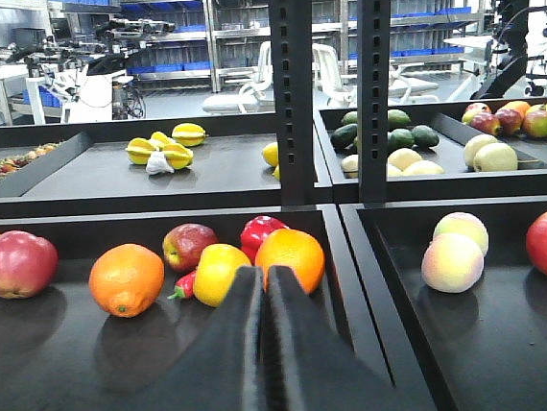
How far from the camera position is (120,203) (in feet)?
2.815

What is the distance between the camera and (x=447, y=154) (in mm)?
1197

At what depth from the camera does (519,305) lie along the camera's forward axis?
0.598 metres

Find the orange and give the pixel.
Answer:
(288,259)

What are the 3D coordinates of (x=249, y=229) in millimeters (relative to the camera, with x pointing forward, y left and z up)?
(711, 35, -36)

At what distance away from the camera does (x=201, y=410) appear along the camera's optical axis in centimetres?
6.2

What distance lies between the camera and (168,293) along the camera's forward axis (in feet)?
2.204

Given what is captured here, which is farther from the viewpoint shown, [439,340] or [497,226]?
[497,226]

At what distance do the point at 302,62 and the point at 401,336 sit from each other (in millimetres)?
426

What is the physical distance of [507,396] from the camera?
0.467 meters

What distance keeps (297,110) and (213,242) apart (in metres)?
0.237

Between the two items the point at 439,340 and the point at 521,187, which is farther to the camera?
the point at 521,187

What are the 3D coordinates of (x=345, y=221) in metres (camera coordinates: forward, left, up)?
(0.703, -0.108, -0.023)

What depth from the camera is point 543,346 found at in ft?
1.737

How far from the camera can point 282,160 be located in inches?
29.82

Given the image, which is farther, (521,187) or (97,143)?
(97,143)

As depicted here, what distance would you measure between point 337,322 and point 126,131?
1143 millimetres

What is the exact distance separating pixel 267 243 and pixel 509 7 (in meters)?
2.038
